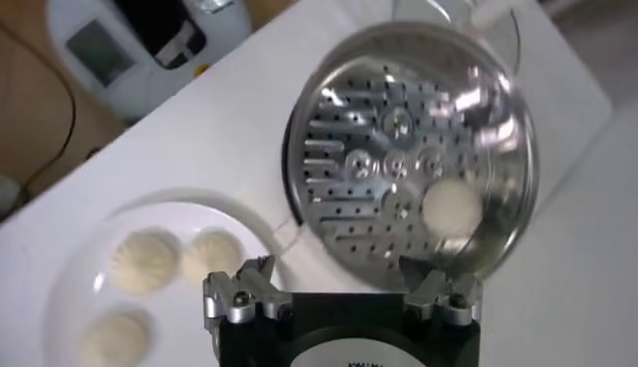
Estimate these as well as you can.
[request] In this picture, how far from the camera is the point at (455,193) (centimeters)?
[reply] 41.2 cm
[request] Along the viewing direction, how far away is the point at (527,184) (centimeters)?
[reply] 39.2 cm
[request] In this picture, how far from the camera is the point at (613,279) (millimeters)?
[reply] 675 mm
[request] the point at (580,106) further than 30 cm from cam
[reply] yes
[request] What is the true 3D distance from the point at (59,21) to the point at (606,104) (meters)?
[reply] 1.450 m
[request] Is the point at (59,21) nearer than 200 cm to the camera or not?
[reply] yes
